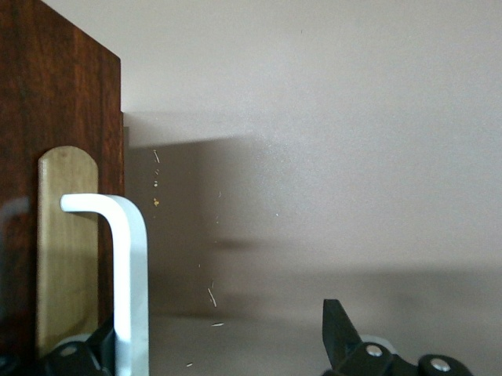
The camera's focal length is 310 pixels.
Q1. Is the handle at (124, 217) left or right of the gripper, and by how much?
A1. My estimate is 1.6 inches left.

